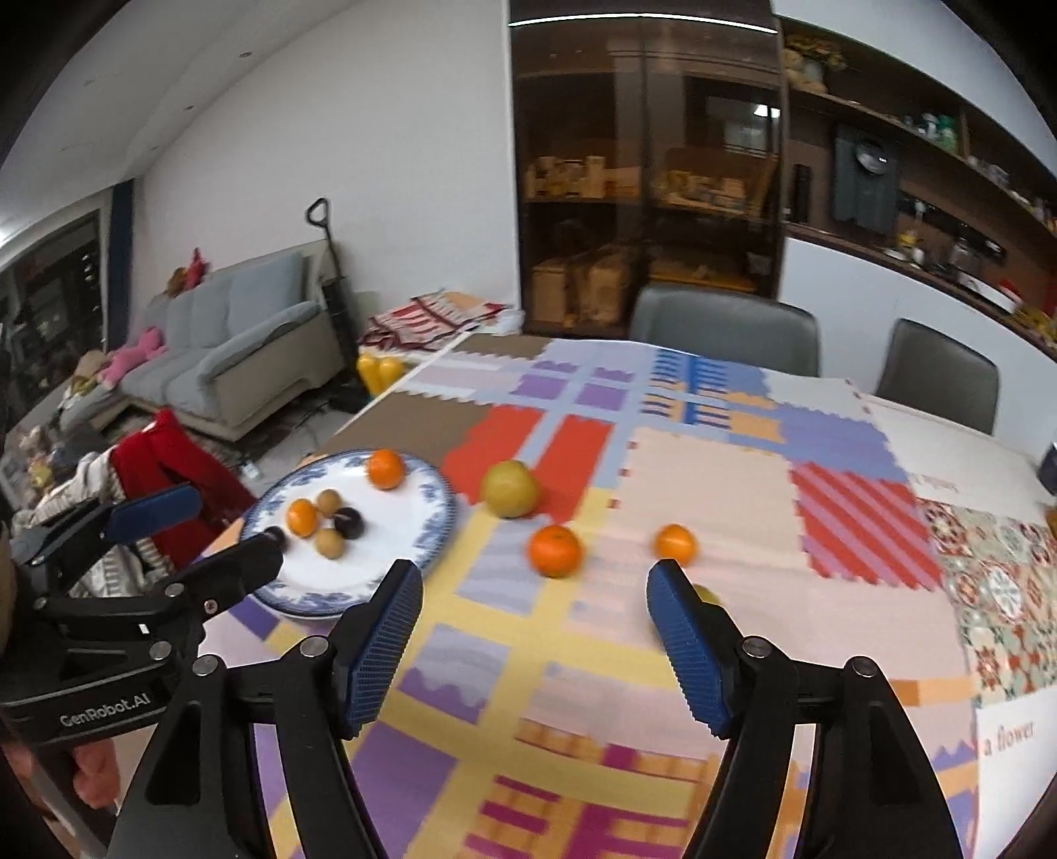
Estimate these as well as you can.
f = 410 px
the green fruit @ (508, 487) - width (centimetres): 5
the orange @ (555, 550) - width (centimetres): 4
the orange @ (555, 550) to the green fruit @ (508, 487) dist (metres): 0.07
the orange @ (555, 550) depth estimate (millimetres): 291
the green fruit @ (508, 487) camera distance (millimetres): 335
